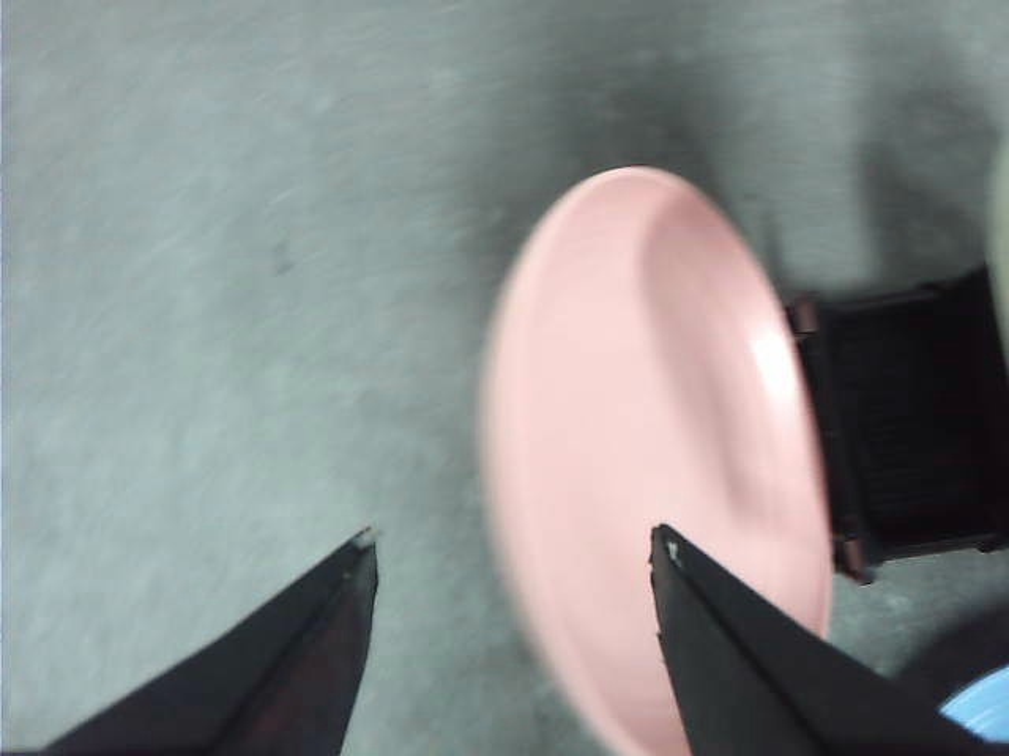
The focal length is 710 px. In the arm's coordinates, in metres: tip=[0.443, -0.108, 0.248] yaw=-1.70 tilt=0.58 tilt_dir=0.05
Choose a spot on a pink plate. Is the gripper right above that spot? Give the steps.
Pink plate: pixel (647, 405)
Going straight down, the gripper lands at: (559, 543)
Error right in the image ≈ 0.032 m
Error up in the image ≈ 0.051 m
Image right, in the arm's axes = (cos(yaw), sin(yaw)) = (cos(-1.70), sin(-1.70)) = (-0.129, -0.992)
Image up, in the arm's axes = (-sin(yaw), cos(yaw)) = (0.992, -0.129)
Move = error right × image right + error up × image up = 0.032 × (-0.129, -0.992) + 0.051 × (0.992, -0.129) = (0.046, -0.038) m
Goal = tip + move = (0.443, -0.108) + (0.046, -0.038) = (0.489, -0.146) m
Distance to move = √(0.046² + (-0.038)²) = 0.060 m
Lined up (within 0.02 m)? 0.060 ≥ 0.02, so no
